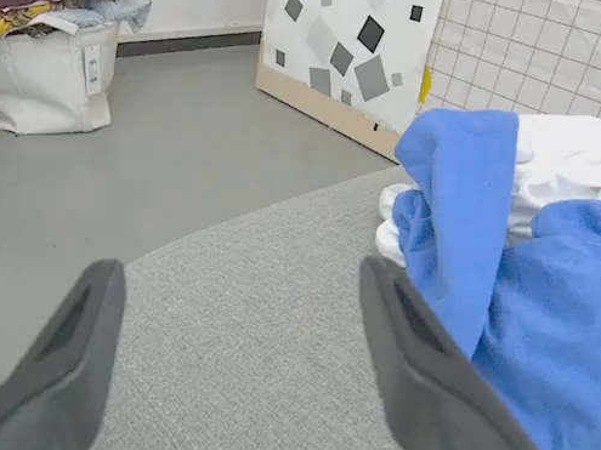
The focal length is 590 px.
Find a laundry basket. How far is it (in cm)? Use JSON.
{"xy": [34, 77], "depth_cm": 129.3}
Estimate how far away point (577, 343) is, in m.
0.271
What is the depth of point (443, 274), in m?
0.301
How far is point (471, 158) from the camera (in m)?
0.348
